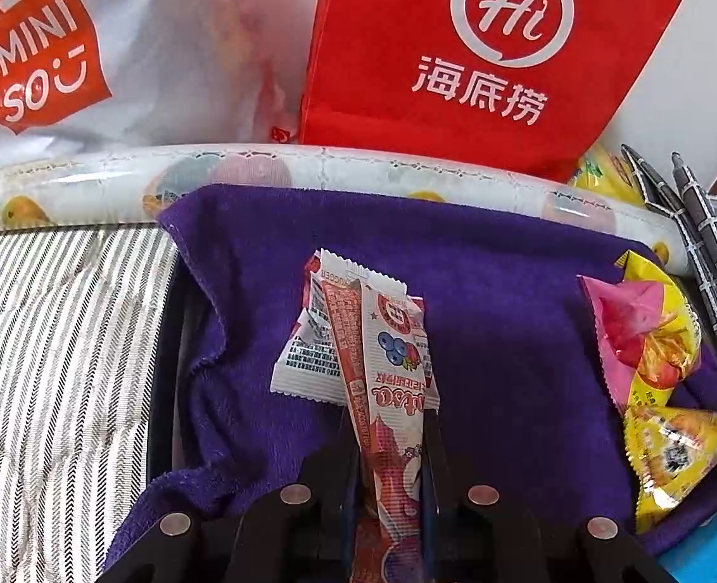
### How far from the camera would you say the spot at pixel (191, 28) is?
16.2 cm.

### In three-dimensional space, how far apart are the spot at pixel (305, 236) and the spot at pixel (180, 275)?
7.1 cm.

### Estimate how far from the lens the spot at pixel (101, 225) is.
20.5 cm.

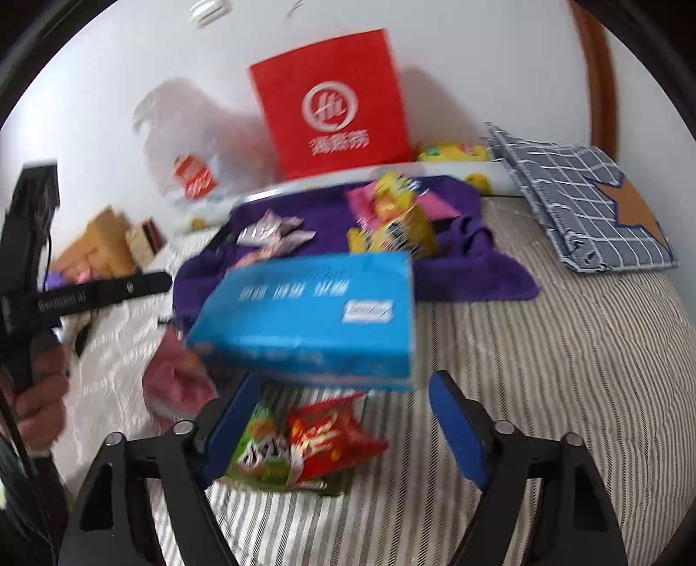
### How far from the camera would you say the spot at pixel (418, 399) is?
16.2 cm.

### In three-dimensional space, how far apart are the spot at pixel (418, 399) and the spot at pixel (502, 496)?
12.1 cm.

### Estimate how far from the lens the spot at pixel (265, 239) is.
32.5 cm.

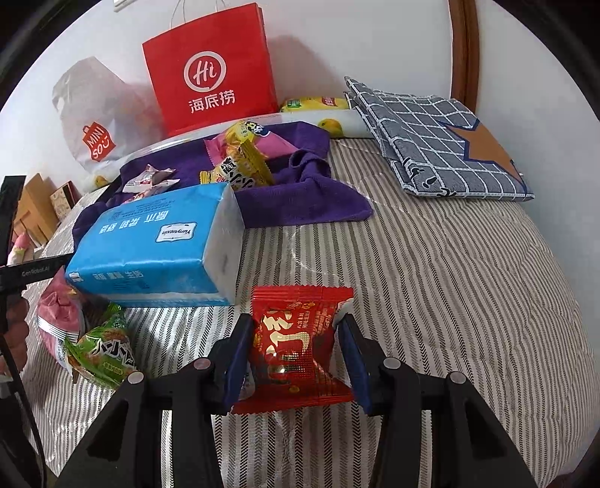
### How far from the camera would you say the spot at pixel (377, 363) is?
7.5 cm.

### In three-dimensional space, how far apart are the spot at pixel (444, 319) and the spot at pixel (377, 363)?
9.7 cm.

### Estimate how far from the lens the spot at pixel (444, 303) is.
14.4 cm.

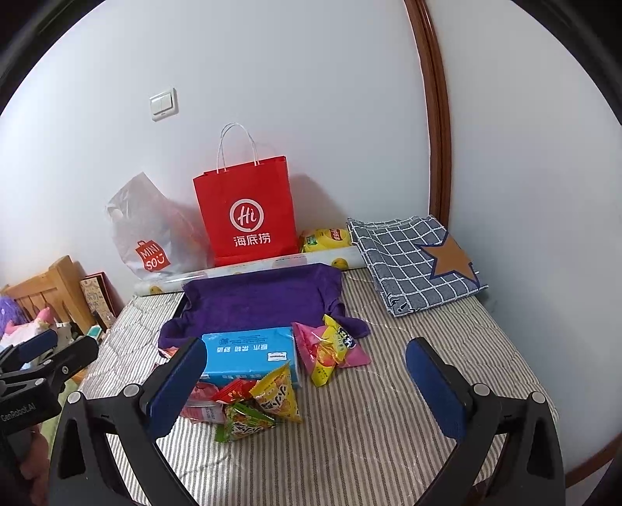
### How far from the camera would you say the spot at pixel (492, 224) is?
45.9 cm.

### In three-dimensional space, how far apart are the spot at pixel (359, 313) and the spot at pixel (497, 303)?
39.0 cm.

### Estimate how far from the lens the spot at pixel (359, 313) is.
45.6 cm.

